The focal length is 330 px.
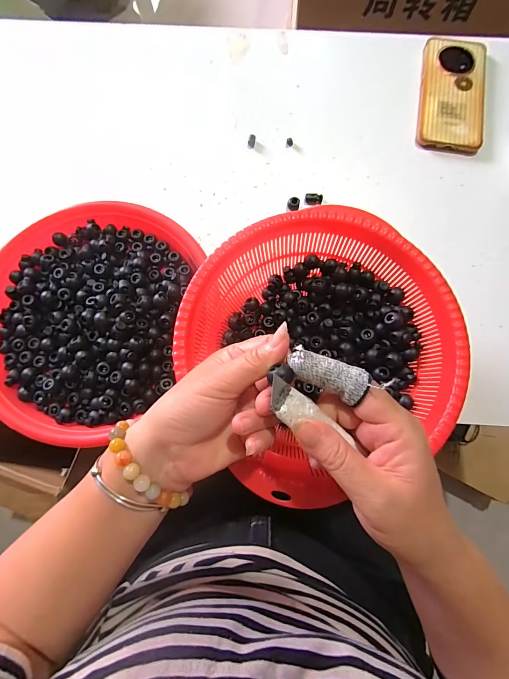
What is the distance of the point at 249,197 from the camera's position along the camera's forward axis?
39.8cm

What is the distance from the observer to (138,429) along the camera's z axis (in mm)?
219

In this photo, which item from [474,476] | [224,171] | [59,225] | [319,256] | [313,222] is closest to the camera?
[313,222]

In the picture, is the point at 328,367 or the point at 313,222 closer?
the point at 328,367

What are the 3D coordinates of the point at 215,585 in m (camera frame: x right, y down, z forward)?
(-0.029, 0.187, 0.250)

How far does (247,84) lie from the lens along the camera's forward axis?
16.90 inches

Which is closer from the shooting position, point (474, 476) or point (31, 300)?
point (31, 300)

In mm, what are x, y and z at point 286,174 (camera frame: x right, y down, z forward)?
(39, -200, 400)

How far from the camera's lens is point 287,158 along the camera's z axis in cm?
40.6

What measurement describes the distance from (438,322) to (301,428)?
7.17 inches

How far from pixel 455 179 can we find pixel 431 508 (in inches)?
15.44

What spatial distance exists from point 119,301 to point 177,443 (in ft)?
0.595

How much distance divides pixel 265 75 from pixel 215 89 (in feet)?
0.223

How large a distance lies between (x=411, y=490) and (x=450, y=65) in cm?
52.1

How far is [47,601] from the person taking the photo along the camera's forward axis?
217mm

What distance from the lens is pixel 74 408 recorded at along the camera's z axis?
33.4 centimetres

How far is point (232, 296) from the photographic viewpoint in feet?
1.132

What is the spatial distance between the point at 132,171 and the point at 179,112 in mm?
99

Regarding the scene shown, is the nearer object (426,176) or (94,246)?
(94,246)

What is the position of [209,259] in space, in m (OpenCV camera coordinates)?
(-0.040, -0.070, 0.289)

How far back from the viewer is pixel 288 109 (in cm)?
42.2

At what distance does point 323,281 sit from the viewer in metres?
0.329

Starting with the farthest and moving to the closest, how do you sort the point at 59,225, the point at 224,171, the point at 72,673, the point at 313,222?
the point at 224,171, the point at 59,225, the point at 313,222, the point at 72,673
